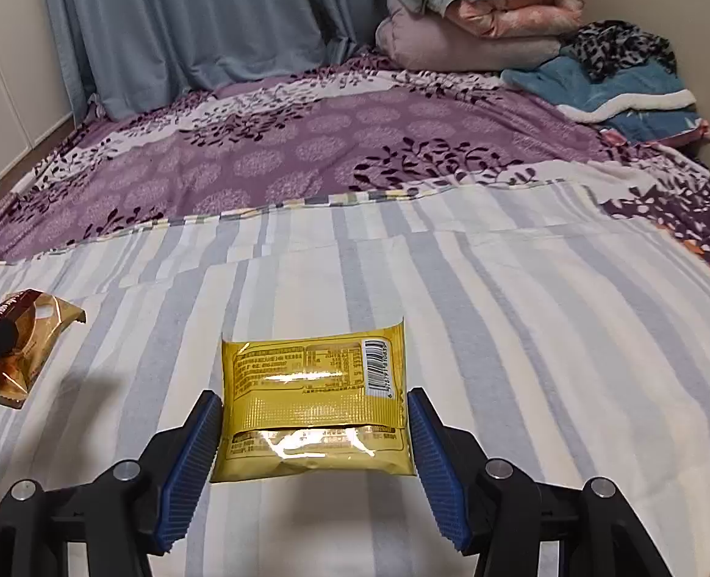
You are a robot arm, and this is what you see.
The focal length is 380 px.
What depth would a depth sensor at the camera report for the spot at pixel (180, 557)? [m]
0.144m
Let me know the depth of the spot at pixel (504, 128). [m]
0.693m
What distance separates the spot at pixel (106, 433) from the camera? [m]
0.203m
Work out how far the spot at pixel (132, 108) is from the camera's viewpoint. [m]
1.066m
